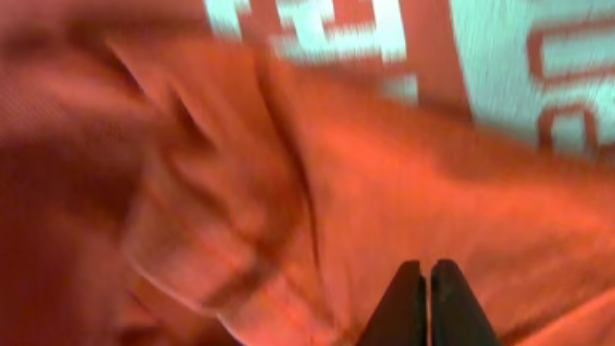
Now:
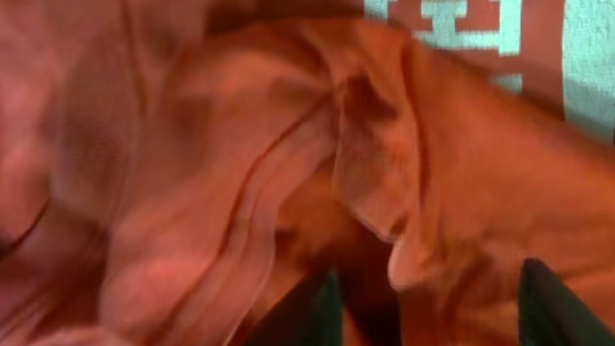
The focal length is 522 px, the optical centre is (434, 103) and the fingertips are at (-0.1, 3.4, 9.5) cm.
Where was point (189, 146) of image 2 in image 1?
out of view
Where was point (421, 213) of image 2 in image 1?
[315, 276]
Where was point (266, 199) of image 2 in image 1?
[95, 283]
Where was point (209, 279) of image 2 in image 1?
out of view
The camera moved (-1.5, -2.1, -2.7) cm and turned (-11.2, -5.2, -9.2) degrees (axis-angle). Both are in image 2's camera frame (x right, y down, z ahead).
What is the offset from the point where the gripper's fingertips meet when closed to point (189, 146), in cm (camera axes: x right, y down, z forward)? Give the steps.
Match in image 1: out of view, so can't triangulate
Depth ~ 12.5 cm
Right of the camera = (x - centre x) * depth / focal length = (189 - 434) * 12.5 / 522 = -5.9 cm
Down from the camera = (y - centre y) * depth / focal length = (146 - 103) * 12.5 / 522 = 1.0 cm
Offset = (right, down, depth) - fingertips = (-5.9, 1.0, 12.5) - (-0.1, 3.4, 9.5) = (-5.8, -2.4, 3.0) cm
Would closing now pinch that exact spot? no
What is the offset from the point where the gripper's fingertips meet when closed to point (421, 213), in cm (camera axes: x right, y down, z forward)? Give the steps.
Match in image 1: (315, 276)
Lens distortion: small
With the camera's turn undone = (315, 276) rotated by (11.2, 5.2, 9.2) degrees = (351, 151)
Shift in x = 351 - 421 = -70 px
Pixels from centre = 351 - 434 = -83 px
Depth = (focal length * move right - pixels from centre * move ahead) / shift = (522 * (-1.5) - (-83) * (-2.7)) / (-70) = (-783 - 224.1) / (-70) = -1007.1 / (-70) = 14.4 cm
Right of the camera = (x - centre x) * depth / focal length = (421 - 434) * 14.4 / 522 = -0.4 cm
Down from the camera = (y - centre y) * depth / focal length = (213 - 103) * 14.4 / 522 = 3.0 cm
Offset = (right, down, depth) - fingertips = (-0.4, 3.0, 14.4) - (-0.1, 3.4, 9.5) = (-0.3, -0.4, 4.9) cm
Would closing now pinch that exact spot? no
